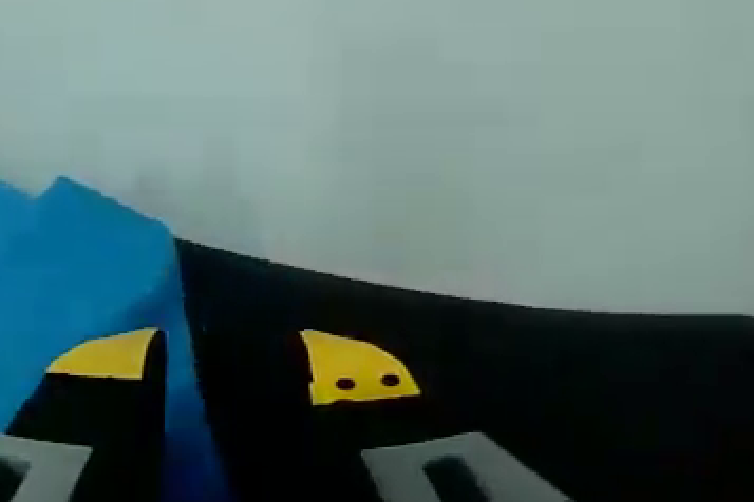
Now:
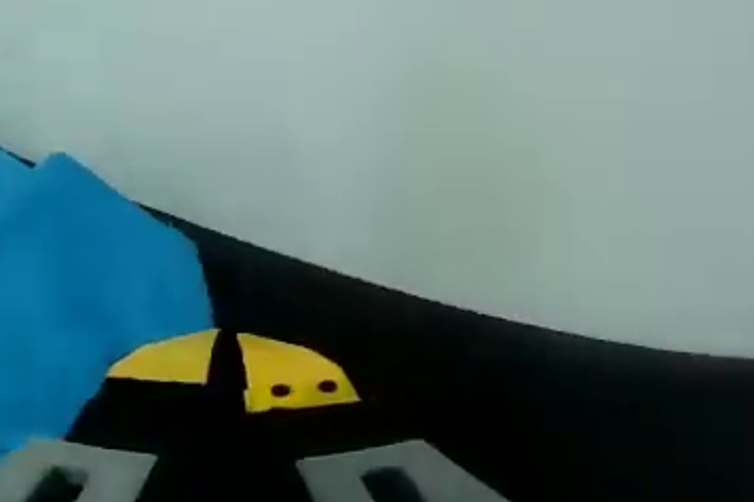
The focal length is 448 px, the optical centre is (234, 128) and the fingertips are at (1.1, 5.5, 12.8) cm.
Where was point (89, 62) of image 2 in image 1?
[70, 102]
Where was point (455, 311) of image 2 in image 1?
[437, 297]
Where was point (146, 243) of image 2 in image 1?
[137, 247]
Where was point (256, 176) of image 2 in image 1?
[225, 192]
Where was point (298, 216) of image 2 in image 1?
[266, 224]
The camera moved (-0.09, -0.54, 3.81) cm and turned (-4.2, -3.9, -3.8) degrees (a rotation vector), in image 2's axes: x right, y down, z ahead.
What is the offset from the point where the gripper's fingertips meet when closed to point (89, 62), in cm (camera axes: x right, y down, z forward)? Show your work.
Match in image 1: (70, 102)
Lens distortion: too large to triangulate
Estimated depth ~ 24.1 cm
Right of the camera ~ -8.1 cm
Down from the camera ~ -3.7 cm
Offset = (right, down, depth) - fingertips = (-8.1, -3.7, 24.1) - (1.1, 5.5, 12.8) = (-9.2, -9.2, 11.3) cm
Between the fingers? no
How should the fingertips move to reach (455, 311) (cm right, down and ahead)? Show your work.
Match in image 1: (437, 297)
Lens distortion: too large to triangulate
Estimated depth ~ 16.9 cm
Right of the camera ~ 9.8 cm
Down from the camera ~ 8.1 cm
Offset = (right, down, depth) - fingertips = (9.8, 8.1, 16.9) - (1.1, 5.5, 12.8) = (8.7, 2.6, 4.1) cm
Between the fingers? no
